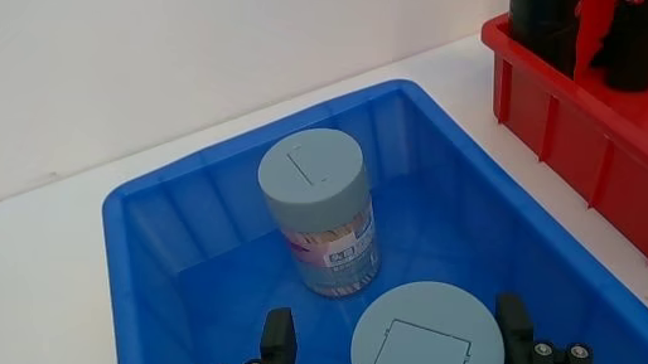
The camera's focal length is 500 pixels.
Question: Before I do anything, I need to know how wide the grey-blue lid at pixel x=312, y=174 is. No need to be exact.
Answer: approximately 5 centimeters

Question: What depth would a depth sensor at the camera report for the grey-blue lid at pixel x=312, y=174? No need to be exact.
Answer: approximately 22 centimeters

